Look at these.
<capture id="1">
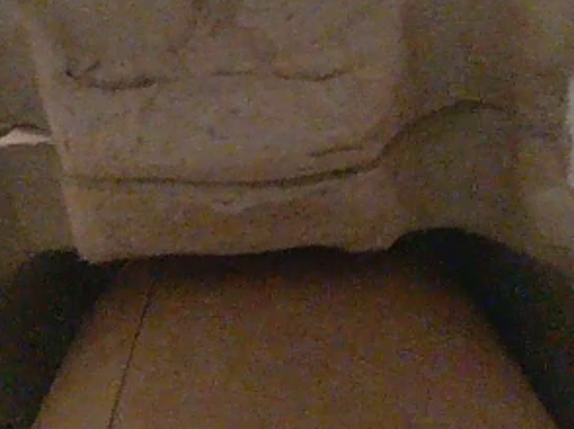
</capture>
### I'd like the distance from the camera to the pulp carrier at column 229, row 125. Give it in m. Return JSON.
{"result_m": 0.081}

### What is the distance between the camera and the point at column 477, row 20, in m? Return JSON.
{"result_m": 0.086}

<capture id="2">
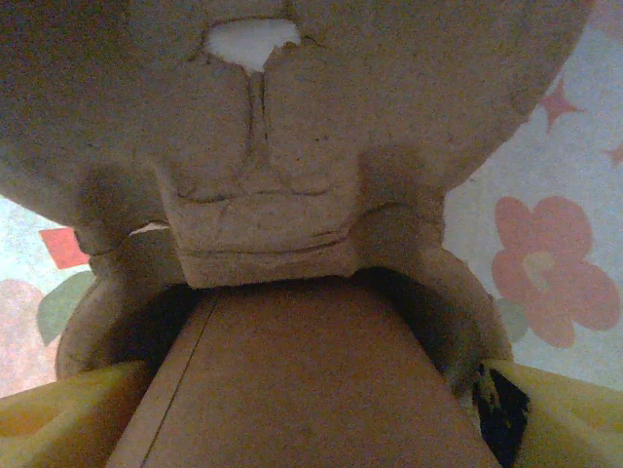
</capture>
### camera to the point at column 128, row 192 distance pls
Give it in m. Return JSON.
{"result_m": 0.078}

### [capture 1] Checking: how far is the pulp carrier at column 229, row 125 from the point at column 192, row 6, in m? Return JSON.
{"result_m": 0.014}

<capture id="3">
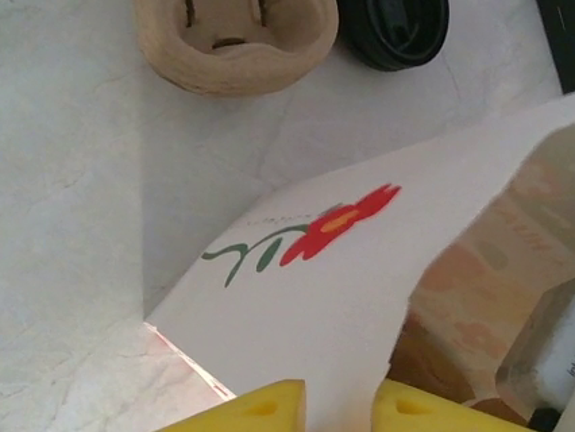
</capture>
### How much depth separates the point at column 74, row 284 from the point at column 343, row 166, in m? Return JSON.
{"result_m": 0.071}

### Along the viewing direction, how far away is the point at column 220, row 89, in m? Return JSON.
{"result_m": 0.289}

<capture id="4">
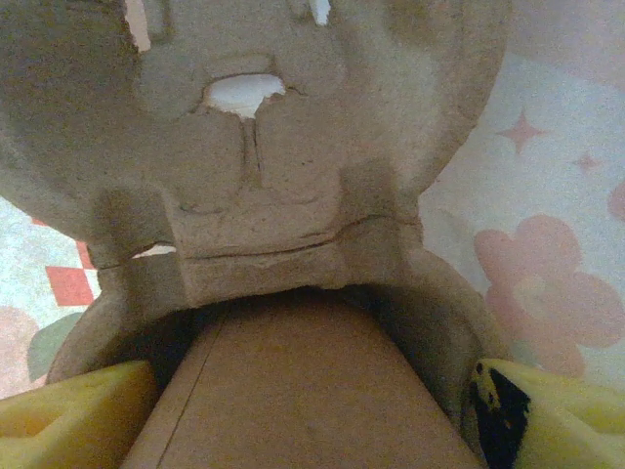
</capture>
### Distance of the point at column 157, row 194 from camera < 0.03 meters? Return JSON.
{"result": false}

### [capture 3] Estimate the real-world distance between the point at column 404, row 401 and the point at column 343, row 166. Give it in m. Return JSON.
{"result_m": 0.311}

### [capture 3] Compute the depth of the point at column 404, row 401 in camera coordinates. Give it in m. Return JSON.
{"result_m": 0.080}

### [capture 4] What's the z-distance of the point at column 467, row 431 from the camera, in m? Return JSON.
{"result_m": 0.089}

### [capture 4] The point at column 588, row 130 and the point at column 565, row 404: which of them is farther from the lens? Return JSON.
{"result": "point at column 588, row 130"}

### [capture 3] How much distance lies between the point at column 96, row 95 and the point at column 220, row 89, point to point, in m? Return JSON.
{"result_m": 0.086}

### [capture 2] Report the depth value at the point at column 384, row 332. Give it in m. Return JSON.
{"result_m": 0.081}

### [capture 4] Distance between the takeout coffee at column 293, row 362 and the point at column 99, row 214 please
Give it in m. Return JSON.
{"result_m": 0.051}

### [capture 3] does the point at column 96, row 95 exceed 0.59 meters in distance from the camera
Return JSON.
{"result": false}

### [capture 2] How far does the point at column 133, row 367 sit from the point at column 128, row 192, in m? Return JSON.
{"result_m": 0.039}

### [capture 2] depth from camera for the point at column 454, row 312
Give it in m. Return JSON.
{"result_m": 0.090}

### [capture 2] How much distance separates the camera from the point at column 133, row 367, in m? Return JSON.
{"result_m": 0.085}

